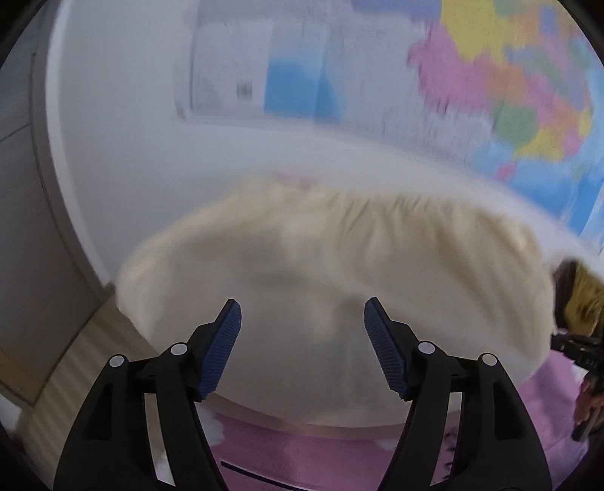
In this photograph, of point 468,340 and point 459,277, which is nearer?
point 468,340

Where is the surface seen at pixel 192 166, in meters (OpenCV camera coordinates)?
(-0.204, -0.144, 0.372)

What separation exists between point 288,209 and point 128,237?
65.1 centimetres

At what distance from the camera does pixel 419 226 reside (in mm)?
209

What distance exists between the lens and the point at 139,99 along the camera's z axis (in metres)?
0.305

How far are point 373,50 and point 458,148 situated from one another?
0.543 feet

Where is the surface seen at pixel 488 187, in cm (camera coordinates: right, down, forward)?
(26.4, -8.3, 25.1)

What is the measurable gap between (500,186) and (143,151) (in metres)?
0.650

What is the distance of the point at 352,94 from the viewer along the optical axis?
0.801 feet

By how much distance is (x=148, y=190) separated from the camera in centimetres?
44.0

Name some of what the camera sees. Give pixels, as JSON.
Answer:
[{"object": "large cream garment", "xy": [339, 272]}, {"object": "coloured wall map", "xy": [490, 75]}, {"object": "pink bedspread", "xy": [321, 453]}]

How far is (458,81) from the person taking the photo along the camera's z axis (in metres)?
0.186

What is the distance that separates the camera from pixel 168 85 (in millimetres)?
282

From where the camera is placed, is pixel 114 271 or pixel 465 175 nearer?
pixel 465 175

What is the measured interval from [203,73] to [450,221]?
39.1 centimetres

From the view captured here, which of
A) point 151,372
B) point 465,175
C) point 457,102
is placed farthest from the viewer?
point 465,175

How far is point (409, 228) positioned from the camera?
0.692ft

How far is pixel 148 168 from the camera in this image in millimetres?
402
